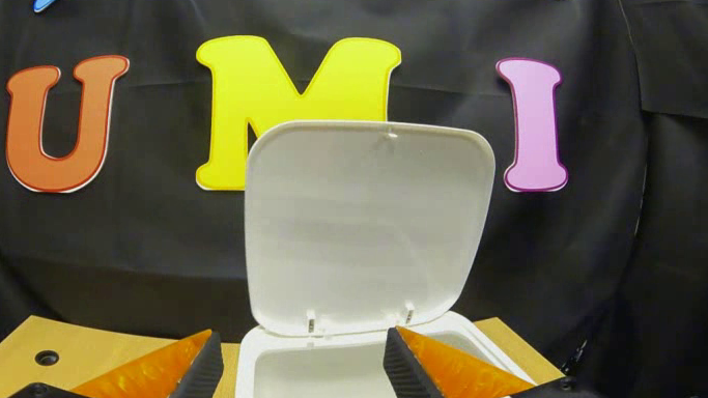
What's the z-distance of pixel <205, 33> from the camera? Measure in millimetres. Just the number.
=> 443
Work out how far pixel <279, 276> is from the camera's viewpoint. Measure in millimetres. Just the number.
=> 215
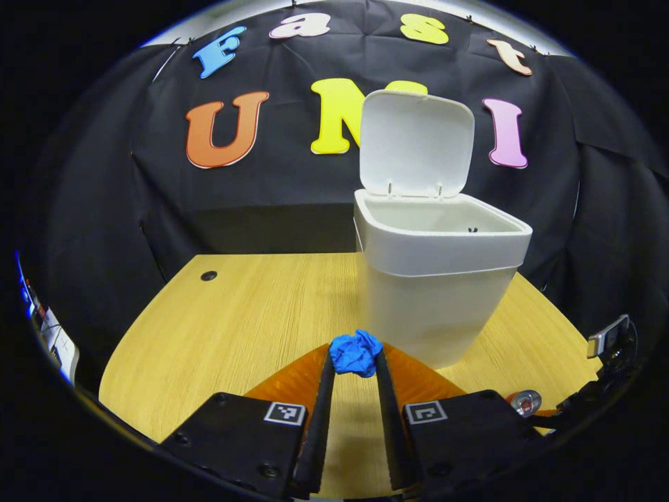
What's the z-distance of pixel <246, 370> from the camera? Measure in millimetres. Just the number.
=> 287
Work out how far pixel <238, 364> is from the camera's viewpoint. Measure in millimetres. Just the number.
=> 296
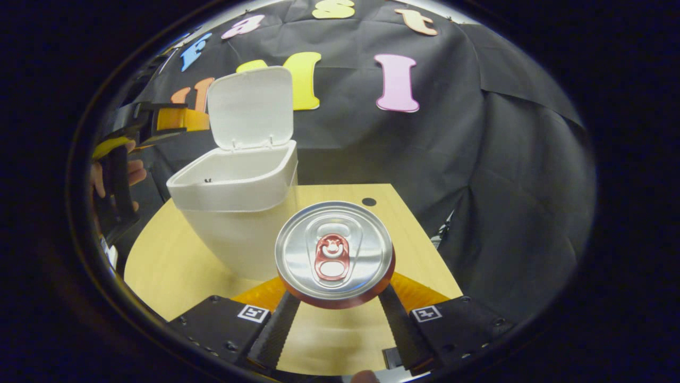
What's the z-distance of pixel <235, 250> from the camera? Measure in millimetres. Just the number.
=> 242
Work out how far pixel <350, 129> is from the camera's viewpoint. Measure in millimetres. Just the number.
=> 575
